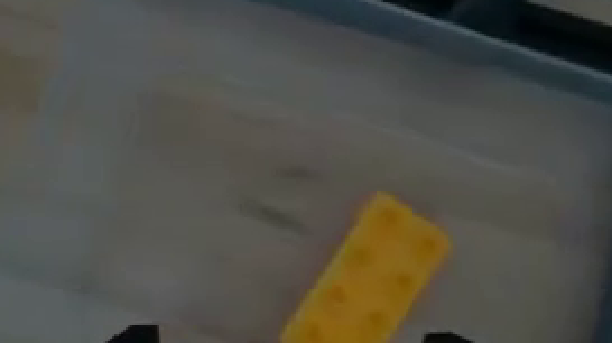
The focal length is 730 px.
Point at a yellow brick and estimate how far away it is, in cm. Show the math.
Position in the image: (346, 319)
Edge pixels: (328, 266), (404, 316)
Apparent size = sqrt((404 - 328)**2 + (316 - 266)**2) = 91 px
True size ~ 3.2 cm
Distance = focal length * true size / apparent size = 730 * 3.2 / 91 = 25.7 cm
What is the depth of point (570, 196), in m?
0.28
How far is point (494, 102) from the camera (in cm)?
28.8
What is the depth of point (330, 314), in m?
0.26
